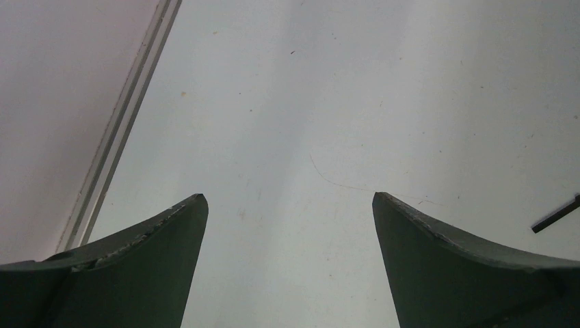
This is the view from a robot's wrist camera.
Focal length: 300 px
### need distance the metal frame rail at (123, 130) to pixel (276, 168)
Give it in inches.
8.8 inches.

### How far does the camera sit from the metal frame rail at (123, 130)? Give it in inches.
15.7 inches.

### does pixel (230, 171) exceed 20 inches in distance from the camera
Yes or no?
No.

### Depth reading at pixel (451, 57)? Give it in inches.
14.5 inches.

